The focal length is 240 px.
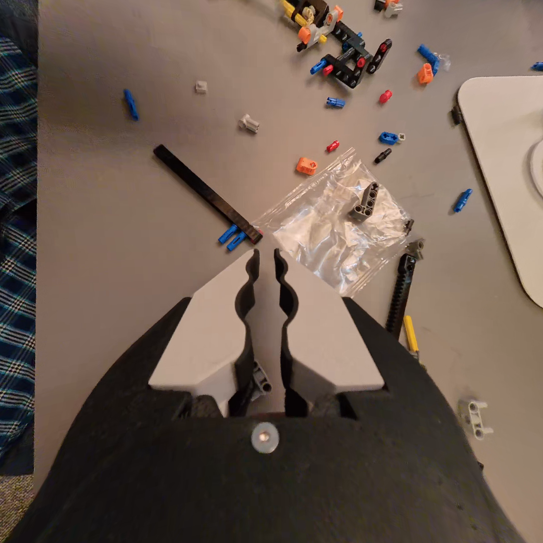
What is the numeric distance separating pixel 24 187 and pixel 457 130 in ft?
1.240

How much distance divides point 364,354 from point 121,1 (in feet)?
1.079

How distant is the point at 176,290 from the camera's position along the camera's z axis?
0.161 metres

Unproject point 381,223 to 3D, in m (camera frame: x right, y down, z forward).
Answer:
(0.088, -0.039, 0.191)

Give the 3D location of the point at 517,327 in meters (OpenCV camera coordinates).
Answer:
(0.193, 0.043, 0.188)

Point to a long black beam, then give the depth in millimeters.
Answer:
(205,193), 173 millimeters

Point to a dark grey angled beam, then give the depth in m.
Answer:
[364,202], 0.189 m

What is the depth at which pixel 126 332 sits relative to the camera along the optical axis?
0.151 m

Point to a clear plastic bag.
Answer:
(330,230)

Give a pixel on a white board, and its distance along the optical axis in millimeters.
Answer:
[510, 176], 215 millimeters

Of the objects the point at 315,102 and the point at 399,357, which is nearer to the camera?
the point at 399,357

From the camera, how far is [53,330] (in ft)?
0.477

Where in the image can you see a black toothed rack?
(402,291)

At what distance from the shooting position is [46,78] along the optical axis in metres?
0.180

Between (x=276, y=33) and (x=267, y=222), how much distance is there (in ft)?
0.606

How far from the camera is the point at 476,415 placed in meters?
0.163

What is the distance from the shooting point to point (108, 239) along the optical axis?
0.531 ft

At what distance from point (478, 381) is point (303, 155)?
0.218 metres

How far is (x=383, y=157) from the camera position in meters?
0.200

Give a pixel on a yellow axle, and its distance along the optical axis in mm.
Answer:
(411, 332), 171 mm

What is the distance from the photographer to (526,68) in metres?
0.250

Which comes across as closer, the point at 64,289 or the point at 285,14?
the point at 64,289

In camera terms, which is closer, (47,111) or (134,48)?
(47,111)
